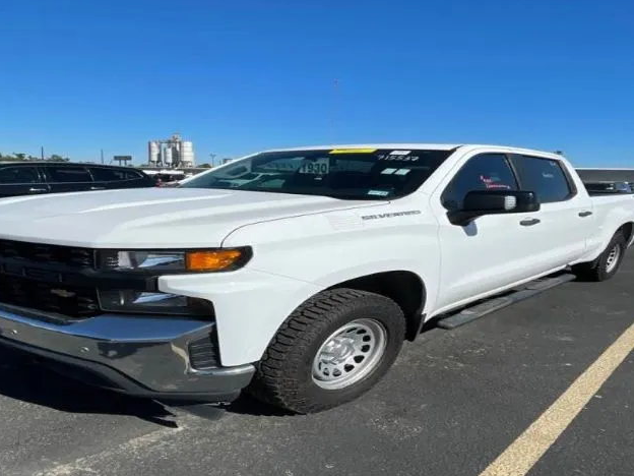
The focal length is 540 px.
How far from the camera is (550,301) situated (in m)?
5.58

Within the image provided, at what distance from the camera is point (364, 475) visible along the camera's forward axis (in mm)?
2357

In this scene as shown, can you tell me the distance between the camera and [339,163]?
12.7ft

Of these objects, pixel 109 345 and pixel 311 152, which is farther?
pixel 311 152

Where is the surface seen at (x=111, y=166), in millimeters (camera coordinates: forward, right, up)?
(10699, -4116, 1430)

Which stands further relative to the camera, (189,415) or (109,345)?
(189,415)

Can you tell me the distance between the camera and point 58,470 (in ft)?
7.53

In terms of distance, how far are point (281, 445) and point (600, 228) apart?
4.63 m

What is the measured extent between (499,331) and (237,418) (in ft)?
8.48

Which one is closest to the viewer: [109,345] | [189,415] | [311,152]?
[109,345]

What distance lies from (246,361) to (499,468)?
1.24m

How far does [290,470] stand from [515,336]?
2.67 meters

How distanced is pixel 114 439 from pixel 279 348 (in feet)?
3.07

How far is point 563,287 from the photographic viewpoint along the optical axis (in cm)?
622

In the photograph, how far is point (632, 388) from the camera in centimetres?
340

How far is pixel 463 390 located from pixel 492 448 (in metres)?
0.67

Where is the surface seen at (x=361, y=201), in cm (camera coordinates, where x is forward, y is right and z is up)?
(308, 25, 20)

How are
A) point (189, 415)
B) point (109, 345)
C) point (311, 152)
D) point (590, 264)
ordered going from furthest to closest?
point (590, 264)
point (311, 152)
point (189, 415)
point (109, 345)

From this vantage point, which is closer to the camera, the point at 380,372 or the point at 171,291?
the point at 171,291

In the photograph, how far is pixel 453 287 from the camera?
3.52 meters

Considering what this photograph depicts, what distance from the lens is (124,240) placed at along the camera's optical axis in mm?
2194

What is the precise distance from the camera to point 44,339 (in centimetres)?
228

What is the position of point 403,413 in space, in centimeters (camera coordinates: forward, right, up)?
(296, 47, -96)
